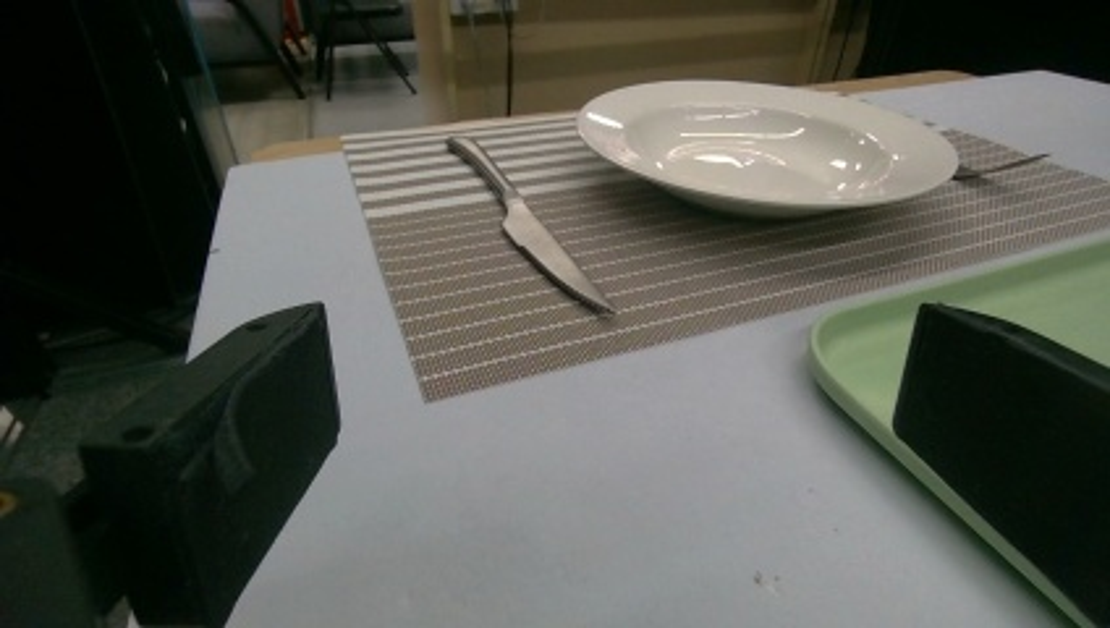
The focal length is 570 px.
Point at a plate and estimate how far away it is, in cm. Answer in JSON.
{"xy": [765, 142], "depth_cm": 39.1}
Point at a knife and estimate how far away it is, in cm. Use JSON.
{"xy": [530, 223], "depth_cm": 30.5}
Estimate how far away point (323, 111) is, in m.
2.703
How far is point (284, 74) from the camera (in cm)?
287.1
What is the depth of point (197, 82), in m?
1.251
